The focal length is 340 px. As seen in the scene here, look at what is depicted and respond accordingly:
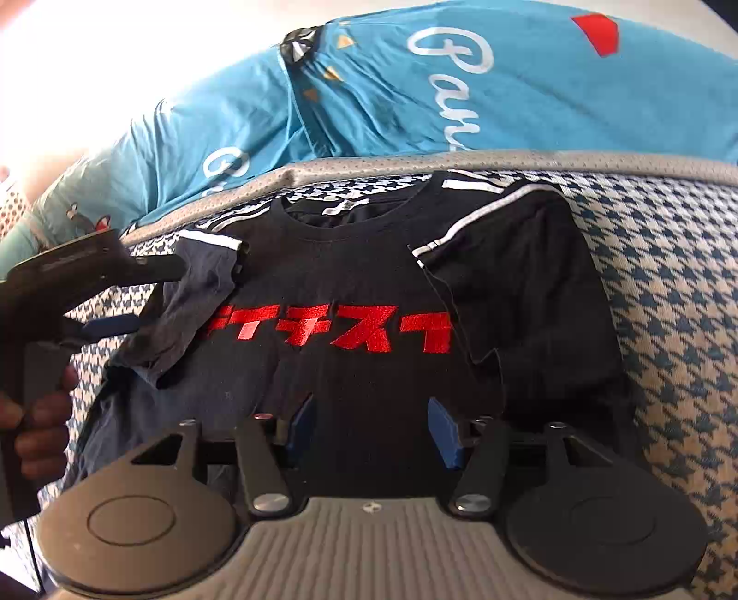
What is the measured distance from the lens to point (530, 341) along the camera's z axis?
0.178 m

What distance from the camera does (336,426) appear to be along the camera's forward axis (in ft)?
0.590

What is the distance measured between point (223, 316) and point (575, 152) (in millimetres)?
360

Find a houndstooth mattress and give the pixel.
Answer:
(669, 286)

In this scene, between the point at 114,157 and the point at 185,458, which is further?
the point at 114,157

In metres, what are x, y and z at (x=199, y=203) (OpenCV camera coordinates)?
(-0.218, -0.149, 0.383)

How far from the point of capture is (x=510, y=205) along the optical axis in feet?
0.697

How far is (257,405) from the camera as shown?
20.0cm

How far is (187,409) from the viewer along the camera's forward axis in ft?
0.688

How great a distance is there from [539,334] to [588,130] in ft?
0.852

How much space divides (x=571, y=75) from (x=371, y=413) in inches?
14.37

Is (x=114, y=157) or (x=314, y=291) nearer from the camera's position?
(x=314, y=291)

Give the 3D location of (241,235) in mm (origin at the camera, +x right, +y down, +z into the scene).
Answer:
(-127, -83, 314)

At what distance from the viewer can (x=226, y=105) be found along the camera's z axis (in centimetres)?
32.6

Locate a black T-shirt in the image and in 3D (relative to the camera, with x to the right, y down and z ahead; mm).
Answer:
(351,286), at (-14, -23, 236)

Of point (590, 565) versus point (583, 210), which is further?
point (583, 210)

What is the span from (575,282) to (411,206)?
14.5 centimetres

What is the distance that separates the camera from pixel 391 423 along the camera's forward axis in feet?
0.572

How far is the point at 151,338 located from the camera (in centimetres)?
26.2
